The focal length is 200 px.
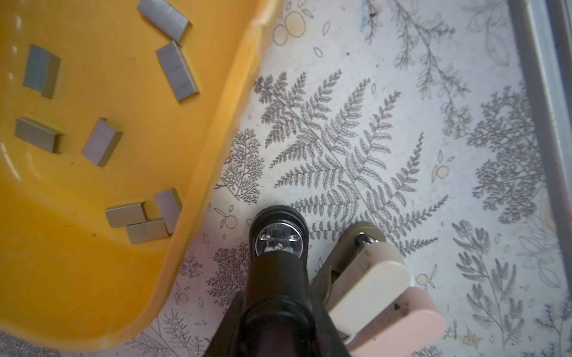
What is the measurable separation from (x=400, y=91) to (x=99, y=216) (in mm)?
215

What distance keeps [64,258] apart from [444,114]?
0.24 meters

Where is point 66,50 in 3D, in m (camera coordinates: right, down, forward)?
(-0.127, -0.077, 0.120)

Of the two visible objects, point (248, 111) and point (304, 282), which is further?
point (248, 111)

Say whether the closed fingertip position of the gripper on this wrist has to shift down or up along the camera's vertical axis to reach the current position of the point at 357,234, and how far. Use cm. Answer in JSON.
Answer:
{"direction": "up", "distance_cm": 2.2}

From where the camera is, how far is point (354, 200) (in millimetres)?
135

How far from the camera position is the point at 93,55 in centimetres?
12.0

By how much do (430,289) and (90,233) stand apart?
245 millimetres

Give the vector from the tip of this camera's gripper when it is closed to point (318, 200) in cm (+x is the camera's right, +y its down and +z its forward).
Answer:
(2.8, -4.2, 4.3)

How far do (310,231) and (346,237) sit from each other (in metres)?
0.02

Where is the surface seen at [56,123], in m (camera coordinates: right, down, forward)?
(-0.144, -0.039, 0.130)

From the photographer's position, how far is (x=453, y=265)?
142 mm

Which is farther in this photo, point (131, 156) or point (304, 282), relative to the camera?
point (131, 156)

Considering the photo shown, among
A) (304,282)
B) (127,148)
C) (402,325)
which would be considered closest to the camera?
(304,282)

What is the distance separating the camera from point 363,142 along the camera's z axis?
12.8cm

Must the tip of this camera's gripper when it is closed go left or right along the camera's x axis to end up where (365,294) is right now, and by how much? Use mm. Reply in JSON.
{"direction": "right", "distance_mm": 48}

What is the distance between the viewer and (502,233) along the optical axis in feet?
0.45

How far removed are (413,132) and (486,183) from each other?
0.06 metres

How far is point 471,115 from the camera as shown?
122 millimetres

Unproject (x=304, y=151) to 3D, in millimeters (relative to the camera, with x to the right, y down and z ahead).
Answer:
(17, -21, 130)

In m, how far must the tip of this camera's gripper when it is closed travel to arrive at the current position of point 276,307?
0.03

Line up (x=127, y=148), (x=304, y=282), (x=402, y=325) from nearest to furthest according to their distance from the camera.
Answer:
(x=304, y=282)
(x=402, y=325)
(x=127, y=148)

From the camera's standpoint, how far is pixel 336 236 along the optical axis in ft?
0.46

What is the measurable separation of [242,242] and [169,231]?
51mm

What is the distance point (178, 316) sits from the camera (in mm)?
161

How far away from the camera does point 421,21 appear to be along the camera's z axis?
0.11 meters
